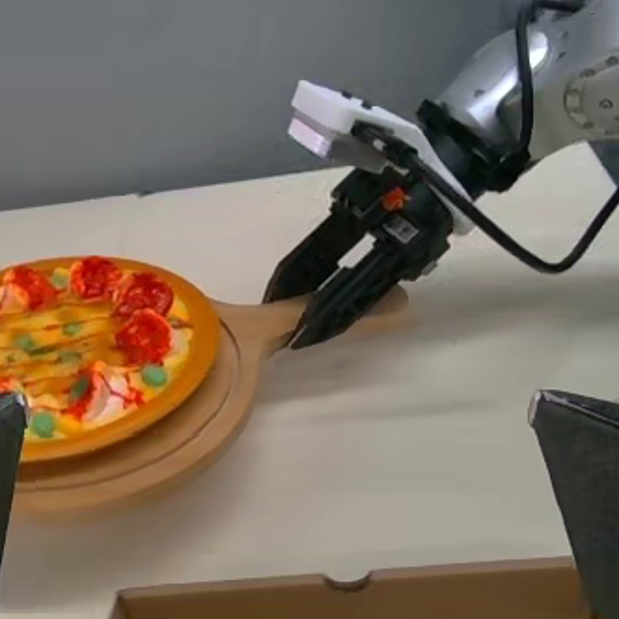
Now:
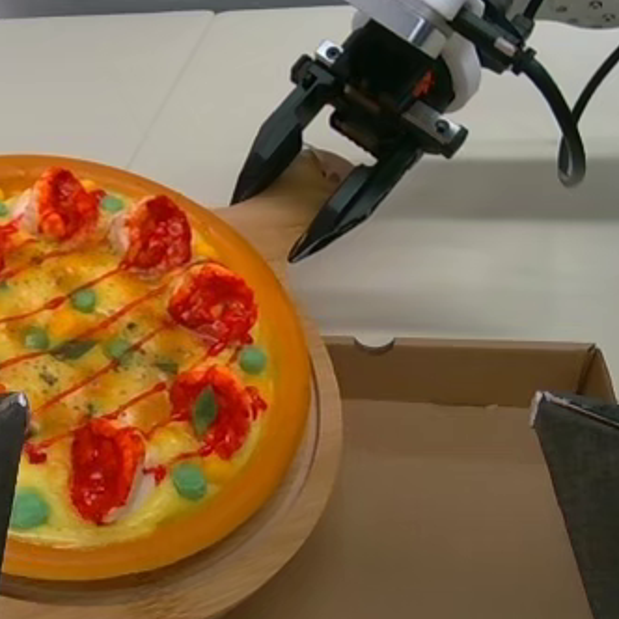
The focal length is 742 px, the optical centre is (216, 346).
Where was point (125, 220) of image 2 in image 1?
moved
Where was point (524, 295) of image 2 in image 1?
[506, 482]
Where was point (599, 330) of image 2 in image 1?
hidden
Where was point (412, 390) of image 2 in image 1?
out of view
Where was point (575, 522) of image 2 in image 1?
on the gripper
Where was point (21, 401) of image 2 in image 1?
on the gripper
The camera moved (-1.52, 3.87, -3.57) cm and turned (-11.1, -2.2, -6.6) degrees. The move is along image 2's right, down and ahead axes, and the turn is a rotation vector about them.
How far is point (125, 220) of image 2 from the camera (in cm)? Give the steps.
In image 1: it moved, so can't triangulate
Estimated depth ≈ 25.8 cm
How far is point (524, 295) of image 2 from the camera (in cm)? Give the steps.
In image 1: (506, 482)
Lens distortion: small
Corrected for the turn = (506, 482) rotated by (11.1, 2.2, 6.6) degrees = (524, 372)
Shift in y = 372 - 295 = 77 px
Pixels from centre = 372 - 346 = 26 px
Depth = (focal length * move down - pixels from centre * move ahead) / shift = (742 * 3.87 - 26 * (-3.57)) / 77 = (2871.54 - (-92.82)) / 77 = 2964.36 / 77 = 38.5 cm
